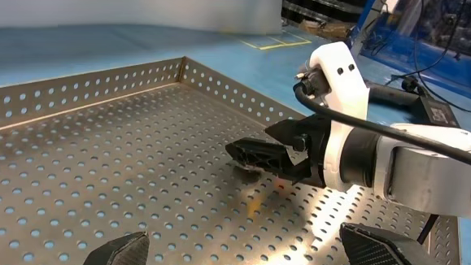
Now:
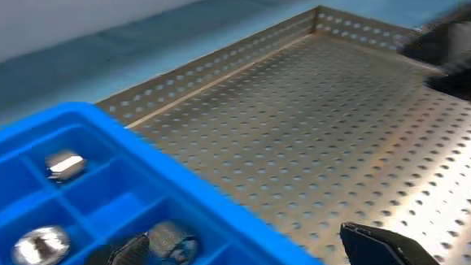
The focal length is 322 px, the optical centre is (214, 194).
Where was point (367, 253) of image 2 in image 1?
on the gripper
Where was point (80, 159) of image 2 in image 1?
out of view
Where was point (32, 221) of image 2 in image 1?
out of view
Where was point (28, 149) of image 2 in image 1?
out of view
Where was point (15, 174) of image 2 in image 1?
out of view
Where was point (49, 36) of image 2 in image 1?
out of view
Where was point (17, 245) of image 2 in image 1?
out of view
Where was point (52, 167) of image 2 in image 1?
out of view
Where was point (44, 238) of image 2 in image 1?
out of view
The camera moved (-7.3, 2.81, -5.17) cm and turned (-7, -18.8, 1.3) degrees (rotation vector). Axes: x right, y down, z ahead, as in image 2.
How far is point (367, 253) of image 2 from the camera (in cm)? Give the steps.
Same point in image 1: it moves with the camera, so can't triangulate
Depth by eye ≈ 8.9 cm
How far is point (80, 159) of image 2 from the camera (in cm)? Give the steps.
Same point in image 1: out of view, so can't triangulate
Depth by eye ≈ 25.0 cm
